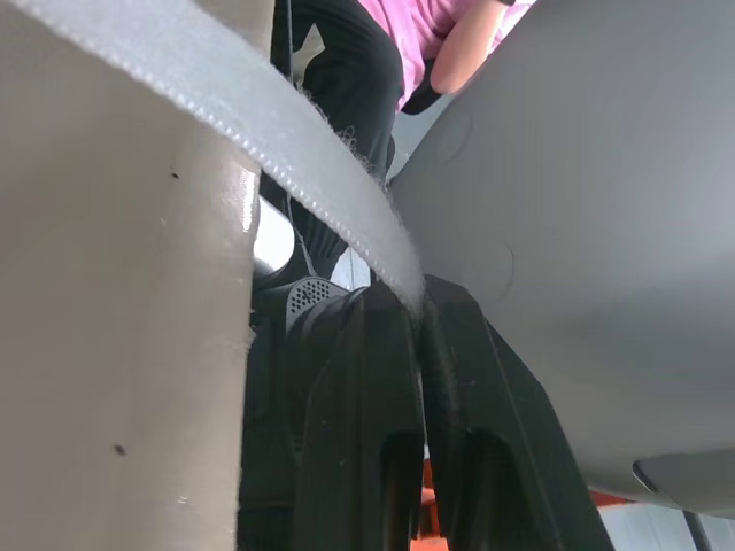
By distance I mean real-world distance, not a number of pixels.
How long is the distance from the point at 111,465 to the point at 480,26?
3.279 feet

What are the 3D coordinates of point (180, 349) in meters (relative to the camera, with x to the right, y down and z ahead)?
(-0.043, 0.018, 0.102)

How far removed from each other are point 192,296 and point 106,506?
48 mm

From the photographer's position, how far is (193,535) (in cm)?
8.6

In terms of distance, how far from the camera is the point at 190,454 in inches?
3.66

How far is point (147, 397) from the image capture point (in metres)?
0.092

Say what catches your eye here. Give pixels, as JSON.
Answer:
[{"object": "strap", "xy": [262, 113]}]

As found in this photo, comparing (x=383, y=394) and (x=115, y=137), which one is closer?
(x=383, y=394)

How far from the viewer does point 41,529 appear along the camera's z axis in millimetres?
70

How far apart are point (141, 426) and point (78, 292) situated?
0.030m

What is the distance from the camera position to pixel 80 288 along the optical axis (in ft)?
0.302

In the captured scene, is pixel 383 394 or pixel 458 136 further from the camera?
pixel 458 136

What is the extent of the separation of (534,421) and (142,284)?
0.087m

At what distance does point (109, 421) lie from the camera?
84mm

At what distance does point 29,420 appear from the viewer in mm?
75

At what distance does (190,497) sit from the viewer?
0.089 m

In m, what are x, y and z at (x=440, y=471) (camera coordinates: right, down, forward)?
(0.010, 0.029, 0.065)

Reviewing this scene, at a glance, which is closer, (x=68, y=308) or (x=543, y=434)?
(x=543, y=434)
